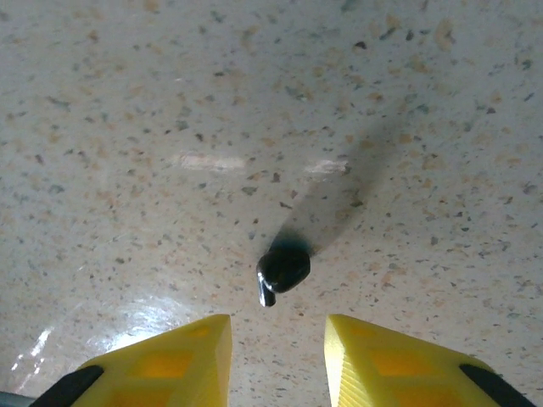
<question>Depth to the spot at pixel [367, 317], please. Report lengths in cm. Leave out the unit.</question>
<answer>12.6</answer>
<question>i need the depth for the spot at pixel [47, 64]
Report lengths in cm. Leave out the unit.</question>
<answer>8.7</answer>
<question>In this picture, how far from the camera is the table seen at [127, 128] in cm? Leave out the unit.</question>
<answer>9.5</answer>
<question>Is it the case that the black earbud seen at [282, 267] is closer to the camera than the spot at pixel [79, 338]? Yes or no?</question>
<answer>Yes.</answer>
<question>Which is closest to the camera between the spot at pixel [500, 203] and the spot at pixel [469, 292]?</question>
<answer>spot at pixel [500, 203]</answer>
